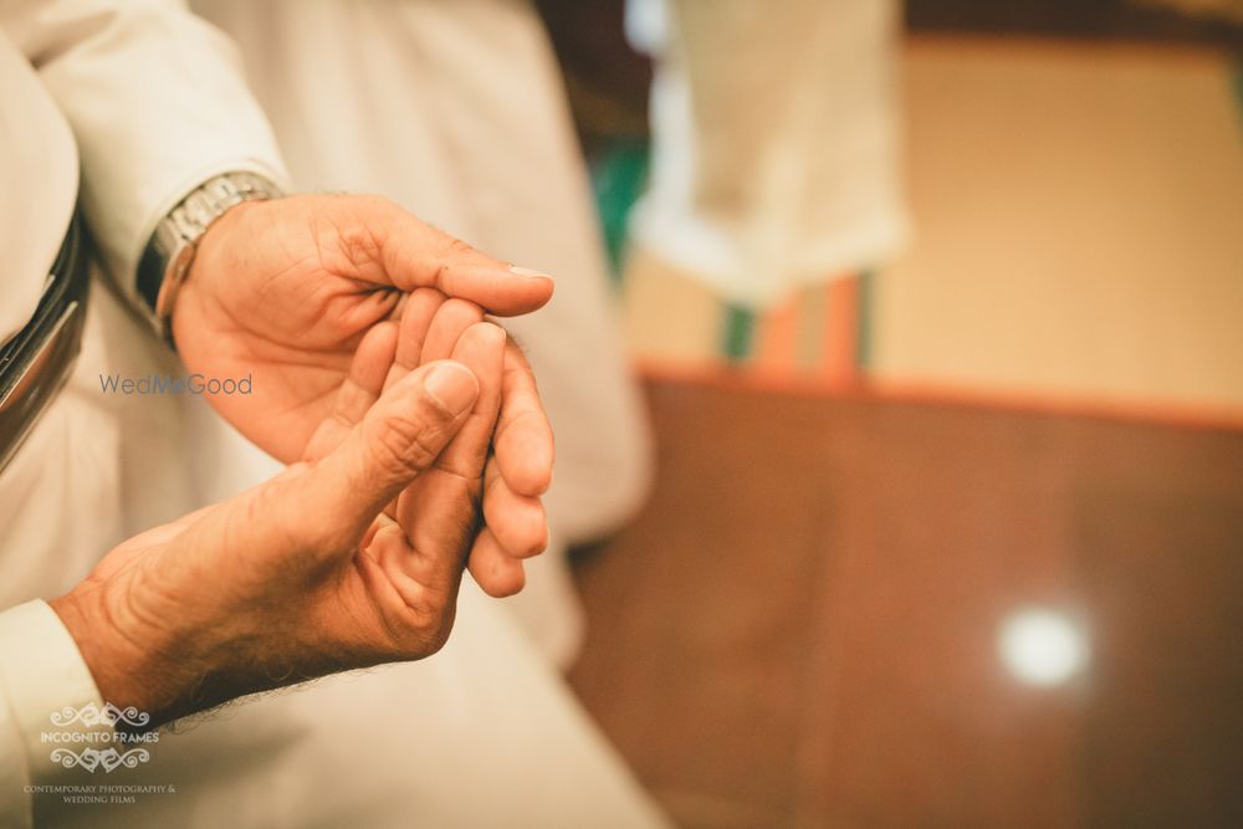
Operator: Say whether the spot at (173,444) is located less than 840 mm from the camera that shot this. Yes or no?
Robot: Yes
Operator: What's the z-distance of the silver watch from the camera, in millimeters? A rough figure will do.
Robot: The estimated depth of the silver watch from the camera is 385 mm.
Operator: How far does the camera sit from the spot at (282,249), in millimeters? A rough figure will do.
Robot: From the look of it, the spot at (282,249) is 363 mm from the camera.
Operator: what is distance of the spot at (251,622) to the camera
Measure in millimeters. A rough figure will do.
Robot: The camera is separated from the spot at (251,622) by 311 mm.
Operator: At what distance from the camera does the spot at (255,11) appear, in millimeters? A rough figure will do.
Robot: The camera's distance to the spot at (255,11) comes out to 532 mm.
Operator: Say how far the silver watch at (188,236) is from the spot at (173,444). Measure in millimeters. A rough figure will do.
Robot: As the crow flies, the silver watch at (188,236) to the spot at (173,444) is 82 mm.
